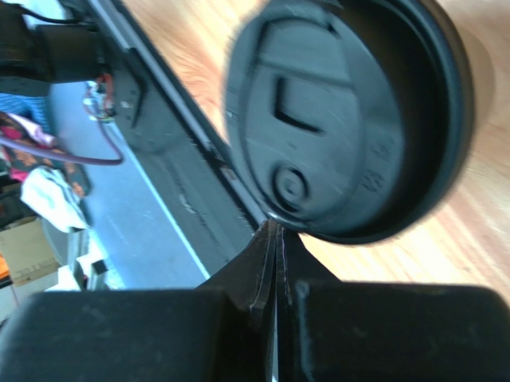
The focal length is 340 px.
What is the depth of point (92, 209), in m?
0.669
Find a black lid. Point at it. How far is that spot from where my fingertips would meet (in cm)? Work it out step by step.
Where the fingertips would meet: at (274, 229), depth: about 14.9 cm
Black lid: at (350, 101), depth: about 9.0 cm
Ahead = object depth - fingertip depth = 9.0 - 14.9 = -5.9 cm
Right of the fingertips: about 2.0 cm
Down from the fingertips: about -4.0 cm
Total distance = sqrt(ahead^2 + right^2 + down^2) = sqrt((-5.9)^2 + 2.0^2 + (-4.0)^2) = 7.4 cm
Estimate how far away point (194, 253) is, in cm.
40.9
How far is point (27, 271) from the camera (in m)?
3.338
